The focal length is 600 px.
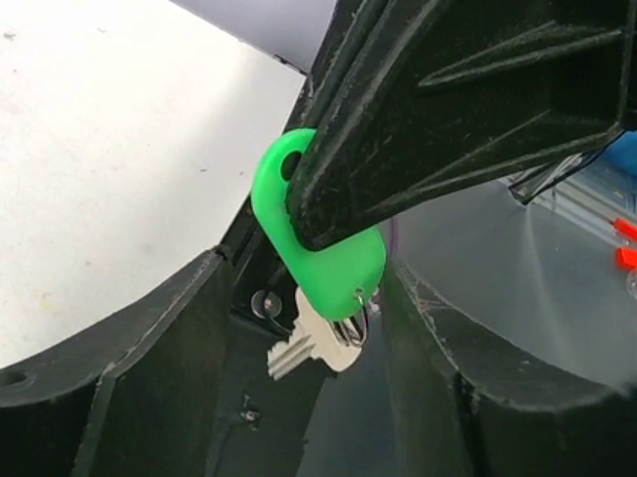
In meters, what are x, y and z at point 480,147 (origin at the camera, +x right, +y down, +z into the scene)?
(0.035, -0.020, 0.129)

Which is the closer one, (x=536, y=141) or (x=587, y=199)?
(x=536, y=141)

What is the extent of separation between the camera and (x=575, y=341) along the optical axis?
0.716 metres

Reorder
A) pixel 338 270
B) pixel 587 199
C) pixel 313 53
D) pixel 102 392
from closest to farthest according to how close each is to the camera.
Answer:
pixel 102 392 → pixel 338 270 → pixel 313 53 → pixel 587 199

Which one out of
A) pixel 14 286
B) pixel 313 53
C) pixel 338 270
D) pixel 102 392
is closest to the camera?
pixel 102 392

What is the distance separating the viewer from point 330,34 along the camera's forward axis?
0.118 meters

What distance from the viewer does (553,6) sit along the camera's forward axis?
0.124 meters

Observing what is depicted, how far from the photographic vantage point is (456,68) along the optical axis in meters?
0.114

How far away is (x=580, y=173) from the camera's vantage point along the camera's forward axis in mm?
909

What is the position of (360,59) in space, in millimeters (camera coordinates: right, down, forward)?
(8, -33, 108)

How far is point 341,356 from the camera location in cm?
14.0

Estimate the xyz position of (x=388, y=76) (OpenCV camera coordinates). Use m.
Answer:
(0.012, -0.029, 0.105)

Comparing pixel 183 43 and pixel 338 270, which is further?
pixel 183 43

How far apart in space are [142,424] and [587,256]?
2.676 feet

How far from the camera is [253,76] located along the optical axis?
0.744m

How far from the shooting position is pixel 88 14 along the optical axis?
2.286 ft

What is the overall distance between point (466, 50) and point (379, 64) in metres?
0.021

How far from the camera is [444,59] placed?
112 millimetres

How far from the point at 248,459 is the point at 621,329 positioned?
1.665 ft

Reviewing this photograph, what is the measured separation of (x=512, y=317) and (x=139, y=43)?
21.66 inches

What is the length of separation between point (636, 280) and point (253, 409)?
22.25 inches

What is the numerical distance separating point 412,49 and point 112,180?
21.43 inches
